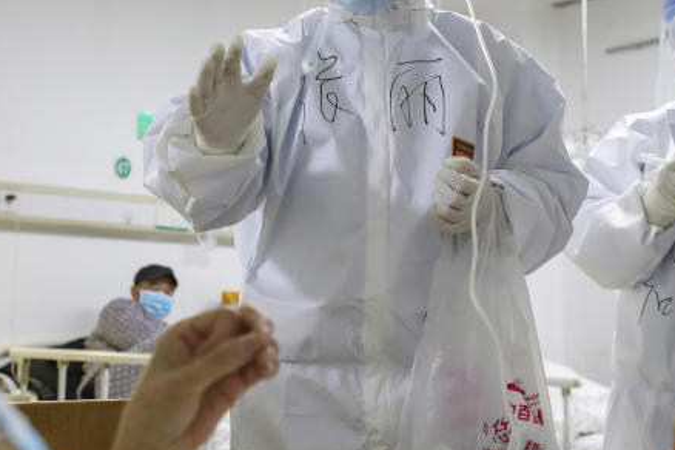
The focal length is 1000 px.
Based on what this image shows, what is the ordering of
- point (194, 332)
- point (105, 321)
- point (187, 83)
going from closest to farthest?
point (194, 332), point (105, 321), point (187, 83)

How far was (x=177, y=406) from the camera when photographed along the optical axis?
1.13m

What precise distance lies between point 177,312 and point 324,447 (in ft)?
12.1

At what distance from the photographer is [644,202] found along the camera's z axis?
7.21 feet

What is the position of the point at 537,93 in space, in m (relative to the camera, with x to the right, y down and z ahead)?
(0.37, -0.25, 1.90)

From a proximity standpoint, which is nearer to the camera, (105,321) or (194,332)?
(194,332)

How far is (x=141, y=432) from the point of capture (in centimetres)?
112

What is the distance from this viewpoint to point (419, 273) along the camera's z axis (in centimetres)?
174

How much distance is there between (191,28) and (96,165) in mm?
957

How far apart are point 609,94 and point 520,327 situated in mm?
4719

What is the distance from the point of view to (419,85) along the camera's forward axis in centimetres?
183

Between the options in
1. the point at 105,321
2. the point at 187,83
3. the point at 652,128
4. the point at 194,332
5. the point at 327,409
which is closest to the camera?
the point at 194,332

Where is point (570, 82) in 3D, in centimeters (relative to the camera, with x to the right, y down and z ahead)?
(147, -90, 644)

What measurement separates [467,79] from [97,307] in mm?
3545

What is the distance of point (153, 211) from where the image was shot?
17.0 feet

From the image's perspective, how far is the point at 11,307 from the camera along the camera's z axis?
4.72 m

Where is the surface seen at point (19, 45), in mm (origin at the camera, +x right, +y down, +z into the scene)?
(-1550, -874, 4792)

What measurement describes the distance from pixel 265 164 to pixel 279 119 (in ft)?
0.28

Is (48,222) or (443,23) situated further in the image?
(48,222)

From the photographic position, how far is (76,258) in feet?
16.2

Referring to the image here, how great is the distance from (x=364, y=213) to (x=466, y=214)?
185 mm

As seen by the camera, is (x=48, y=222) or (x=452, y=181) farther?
(x=48, y=222)

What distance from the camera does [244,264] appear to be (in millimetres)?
1916
